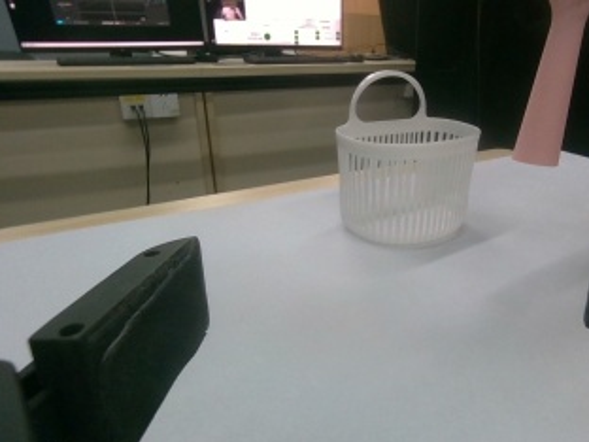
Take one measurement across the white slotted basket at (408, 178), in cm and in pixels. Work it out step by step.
Physical size ~ 12.0 cm
Edge pixels: (337, 148), (471, 171)
Size in pixels = sqrt((471 - 337)**2 + (171 - 148)**2) = 136 px
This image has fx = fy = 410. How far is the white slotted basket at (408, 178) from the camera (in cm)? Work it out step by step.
Distance = focal length * physical size / size in pixels = 410 * 12.0 / 136 = 36.2 cm
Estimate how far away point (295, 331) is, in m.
0.26
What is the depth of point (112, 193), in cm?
133.8
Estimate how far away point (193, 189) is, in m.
1.48
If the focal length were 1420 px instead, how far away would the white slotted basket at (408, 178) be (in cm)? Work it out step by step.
Distance = focal length * physical size / size in pixels = 1420 * 12.0 / 136 = 125.3 cm
